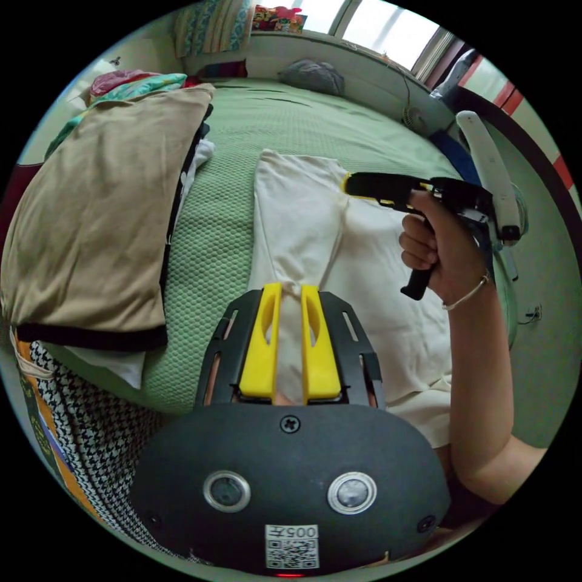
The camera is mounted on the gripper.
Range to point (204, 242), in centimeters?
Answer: 19.4
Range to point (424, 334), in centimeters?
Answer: 22.5
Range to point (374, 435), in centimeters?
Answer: 4.2
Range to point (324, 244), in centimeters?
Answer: 22.4
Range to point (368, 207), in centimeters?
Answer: 26.3
